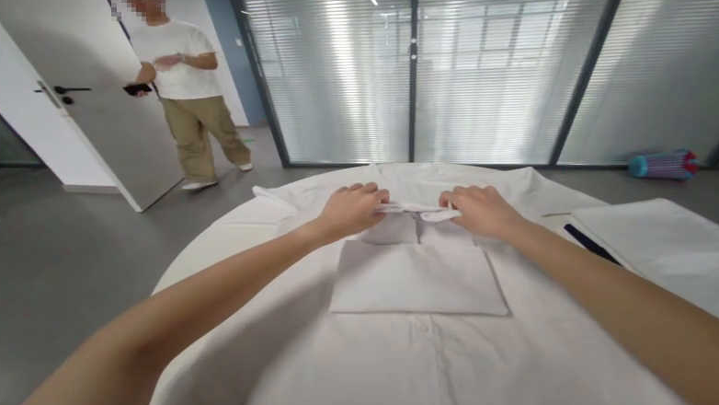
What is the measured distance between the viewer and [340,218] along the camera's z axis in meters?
0.40

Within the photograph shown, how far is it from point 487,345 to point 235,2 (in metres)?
2.40

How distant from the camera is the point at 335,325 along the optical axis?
0.37 metres

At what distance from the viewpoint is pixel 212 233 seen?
57.0 centimetres

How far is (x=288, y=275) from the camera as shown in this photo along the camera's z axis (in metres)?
0.45

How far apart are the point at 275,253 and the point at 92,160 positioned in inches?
96.65

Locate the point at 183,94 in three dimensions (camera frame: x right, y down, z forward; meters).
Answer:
(-1.226, -1.003, 2.002)

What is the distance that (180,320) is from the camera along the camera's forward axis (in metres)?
0.27

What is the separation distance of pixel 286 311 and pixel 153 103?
331.5 cm

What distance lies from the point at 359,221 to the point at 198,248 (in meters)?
0.31

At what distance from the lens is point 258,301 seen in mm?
411

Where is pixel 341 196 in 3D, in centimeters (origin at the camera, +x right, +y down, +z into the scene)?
(-2.5, -1.2, 42.7)

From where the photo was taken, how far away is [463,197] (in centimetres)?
40.6

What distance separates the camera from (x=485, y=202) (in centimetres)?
38.7

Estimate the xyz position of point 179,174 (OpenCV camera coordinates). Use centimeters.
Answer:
(-167.8, -35.9, 278.0)

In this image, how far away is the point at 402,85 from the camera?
14.796ft

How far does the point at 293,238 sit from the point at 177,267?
268 millimetres
